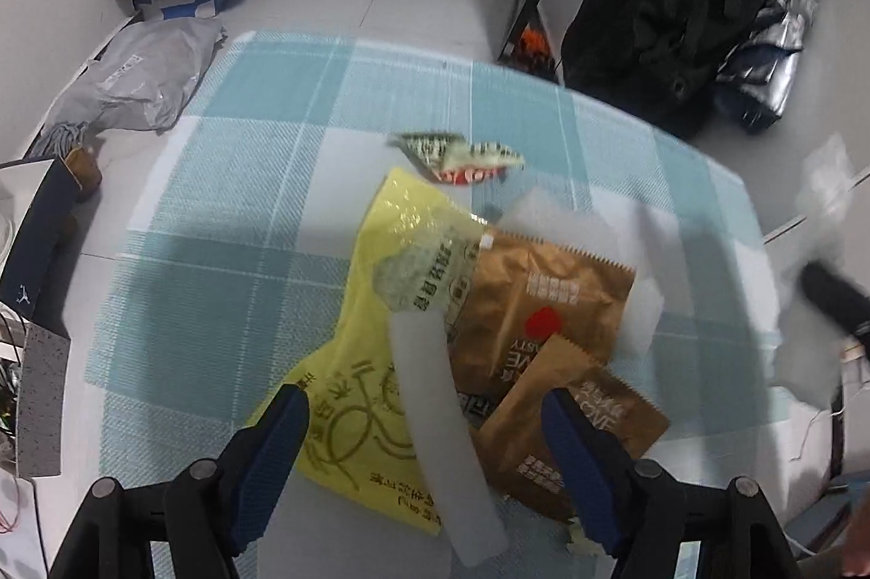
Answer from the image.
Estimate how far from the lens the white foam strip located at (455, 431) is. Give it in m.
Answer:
0.126 m
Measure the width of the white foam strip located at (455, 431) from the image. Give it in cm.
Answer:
2.0 cm
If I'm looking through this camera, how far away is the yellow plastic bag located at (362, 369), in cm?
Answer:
12.8 cm
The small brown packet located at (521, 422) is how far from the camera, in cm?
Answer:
12.4 cm
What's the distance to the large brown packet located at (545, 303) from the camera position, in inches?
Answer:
5.0 in
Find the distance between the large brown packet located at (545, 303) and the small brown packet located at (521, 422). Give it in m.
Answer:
0.043 m
